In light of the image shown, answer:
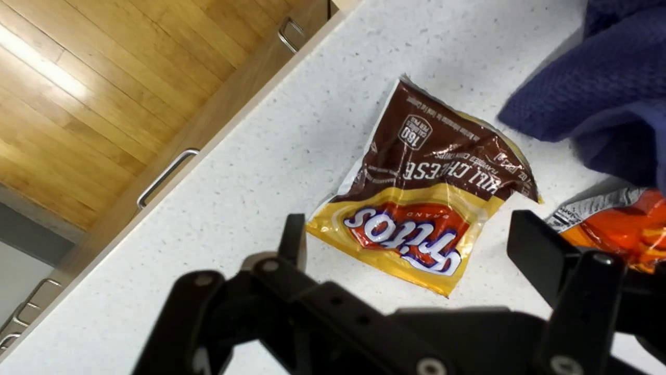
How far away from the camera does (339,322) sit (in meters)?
0.085

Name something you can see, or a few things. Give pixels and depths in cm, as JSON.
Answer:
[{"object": "orange-red bag", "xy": [624, 224], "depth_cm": 24.4}]

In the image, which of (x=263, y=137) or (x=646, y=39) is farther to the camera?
(x=263, y=137)

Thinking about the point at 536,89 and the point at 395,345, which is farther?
the point at 536,89

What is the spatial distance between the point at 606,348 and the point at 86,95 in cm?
132.9

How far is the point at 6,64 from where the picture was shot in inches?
42.32

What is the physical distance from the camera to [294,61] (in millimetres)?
220

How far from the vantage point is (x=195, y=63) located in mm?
1051

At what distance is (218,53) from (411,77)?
946 millimetres

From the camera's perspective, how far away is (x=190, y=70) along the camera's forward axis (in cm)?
106.1

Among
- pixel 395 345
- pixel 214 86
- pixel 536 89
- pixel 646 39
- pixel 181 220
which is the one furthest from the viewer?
pixel 214 86

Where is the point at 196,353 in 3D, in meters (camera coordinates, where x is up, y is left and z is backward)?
(-0.036, 0.030, -0.083)

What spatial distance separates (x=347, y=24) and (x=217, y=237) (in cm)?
17.2

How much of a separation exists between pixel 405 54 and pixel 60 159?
1.381 metres

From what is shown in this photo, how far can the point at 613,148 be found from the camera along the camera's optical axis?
0.693ft

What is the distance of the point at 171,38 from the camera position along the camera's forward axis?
1015mm

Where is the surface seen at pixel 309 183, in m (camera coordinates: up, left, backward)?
(0.003, 0.017, -0.250)

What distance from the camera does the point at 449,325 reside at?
9.2 cm
